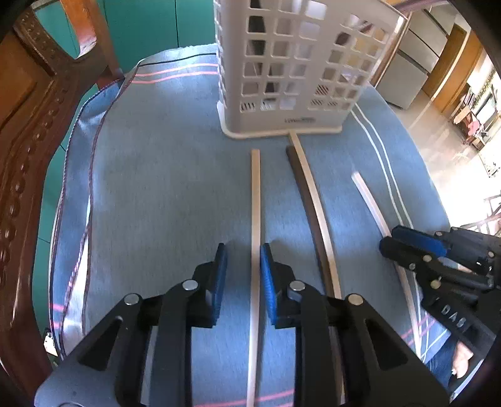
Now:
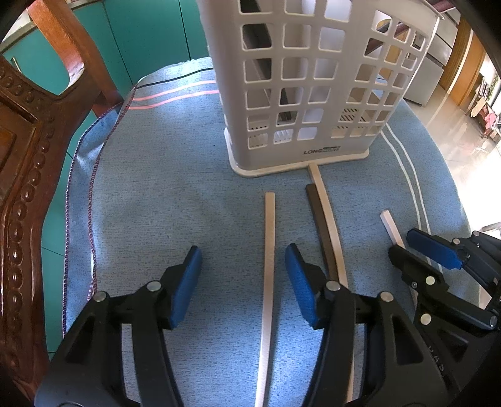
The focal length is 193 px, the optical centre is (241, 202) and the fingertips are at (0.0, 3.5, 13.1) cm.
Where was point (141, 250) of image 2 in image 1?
[139, 194]
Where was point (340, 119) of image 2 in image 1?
[315, 93]
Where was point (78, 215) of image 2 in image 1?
[76, 172]
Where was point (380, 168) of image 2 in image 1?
[351, 141]
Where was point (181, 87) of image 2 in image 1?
[180, 67]
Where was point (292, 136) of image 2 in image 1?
[276, 105]
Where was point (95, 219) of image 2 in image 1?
[97, 168]
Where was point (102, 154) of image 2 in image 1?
[107, 115]
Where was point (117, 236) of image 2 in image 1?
[117, 182]
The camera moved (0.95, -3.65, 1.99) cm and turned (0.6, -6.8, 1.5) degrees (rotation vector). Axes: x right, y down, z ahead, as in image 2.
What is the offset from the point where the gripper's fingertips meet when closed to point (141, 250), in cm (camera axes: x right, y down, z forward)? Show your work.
In image 1: (139, 194)
Lens distortion: too large to triangulate
Depth: about 12.0 cm
Right of the camera: about -7.1 cm
Down from the camera: about 3.4 cm
Offset = (right, down, depth) - fingertips = (-7.1, 3.4, 12.0) - (0.0, 3.5, 13.1) = (-7.1, -0.1, -1.1) cm
Would the fingertips close on that exact spot? no
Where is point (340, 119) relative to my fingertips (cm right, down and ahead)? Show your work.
In image 1: (315, 93)
Lens distortion: too large to triangulate
Depth: about 11.2 cm
Right of the camera: about 6.8 cm
Down from the camera: about -5.7 cm
Offset = (right, down, depth) - fingertips = (6.8, -5.7, 11.2) - (0.0, 3.5, 13.1) = (6.8, -9.2, -1.9) cm
Would the fingertips close on that exact spot? no
